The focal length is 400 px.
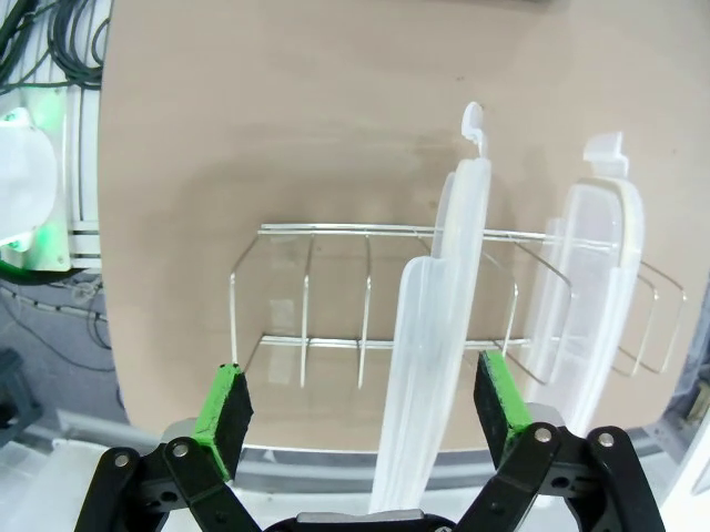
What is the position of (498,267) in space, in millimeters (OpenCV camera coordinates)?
(113, -6, 303)

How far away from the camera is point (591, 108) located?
271 mm

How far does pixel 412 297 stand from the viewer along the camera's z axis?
0.427 ft

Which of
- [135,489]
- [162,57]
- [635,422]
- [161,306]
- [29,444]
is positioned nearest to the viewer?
[135,489]

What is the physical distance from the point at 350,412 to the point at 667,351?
347 mm

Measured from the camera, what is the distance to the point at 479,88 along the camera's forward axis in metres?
0.266

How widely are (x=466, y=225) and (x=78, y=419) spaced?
5.919 ft

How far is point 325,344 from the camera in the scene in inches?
12.25

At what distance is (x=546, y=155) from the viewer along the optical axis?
0.282m

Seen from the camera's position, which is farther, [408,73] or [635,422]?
[635,422]

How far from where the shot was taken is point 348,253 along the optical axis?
11.64 inches

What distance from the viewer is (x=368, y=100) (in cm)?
26.6

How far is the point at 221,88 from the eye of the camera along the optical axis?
25.9 centimetres

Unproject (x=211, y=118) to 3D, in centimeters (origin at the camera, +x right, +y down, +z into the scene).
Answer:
(-10.3, -11.3, 26.4)

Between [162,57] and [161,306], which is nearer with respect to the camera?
[162,57]

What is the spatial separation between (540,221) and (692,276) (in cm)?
21.4

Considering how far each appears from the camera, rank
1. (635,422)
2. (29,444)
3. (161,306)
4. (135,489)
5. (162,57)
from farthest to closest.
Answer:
(29,444), (635,422), (161,306), (162,57), (135,489)

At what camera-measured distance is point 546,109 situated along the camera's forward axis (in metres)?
0.271

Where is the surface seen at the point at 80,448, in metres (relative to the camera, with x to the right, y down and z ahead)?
(-1.096, 0.694, 1.246)

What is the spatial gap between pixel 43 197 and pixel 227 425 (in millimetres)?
449

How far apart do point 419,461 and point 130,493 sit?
0.358 ft

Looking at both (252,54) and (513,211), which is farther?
(513,211)

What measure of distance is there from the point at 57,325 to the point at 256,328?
1.395 m
